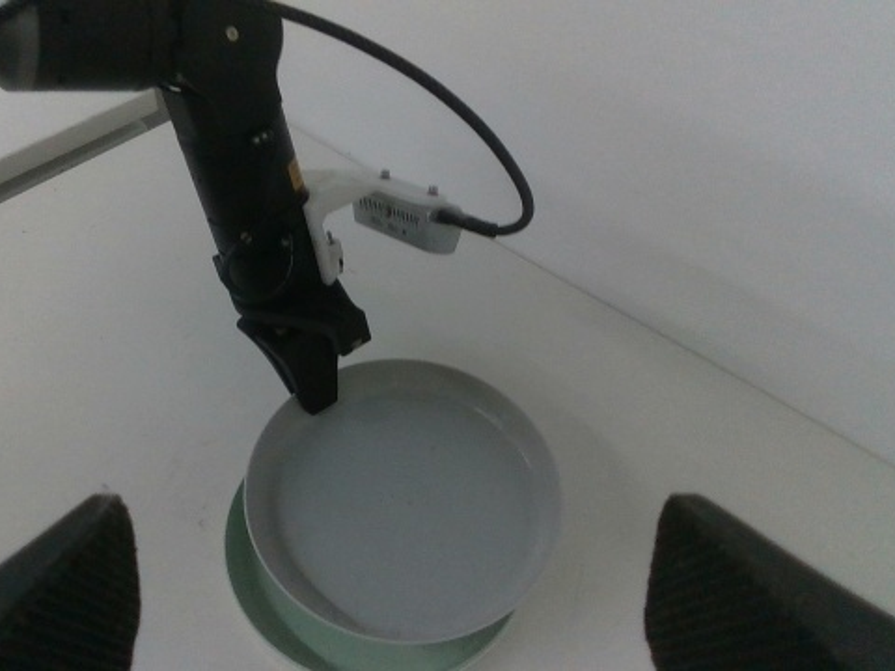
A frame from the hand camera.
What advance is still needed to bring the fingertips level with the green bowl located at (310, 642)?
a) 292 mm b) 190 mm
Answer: a)
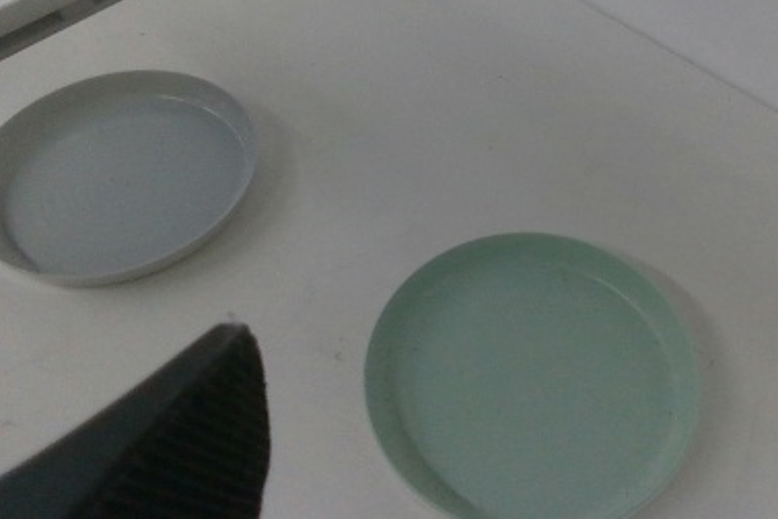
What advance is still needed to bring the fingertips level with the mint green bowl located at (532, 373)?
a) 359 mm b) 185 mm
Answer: a)
